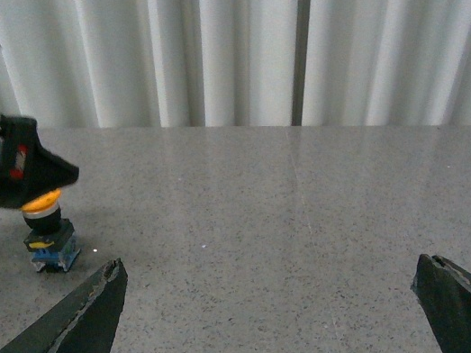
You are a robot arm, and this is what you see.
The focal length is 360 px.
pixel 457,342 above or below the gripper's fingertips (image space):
Below
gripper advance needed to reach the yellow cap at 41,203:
17.3 centimeters
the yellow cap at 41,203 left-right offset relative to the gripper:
Left by 16.5 centimeters
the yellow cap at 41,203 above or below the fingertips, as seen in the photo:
Above
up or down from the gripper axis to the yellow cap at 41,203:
Down
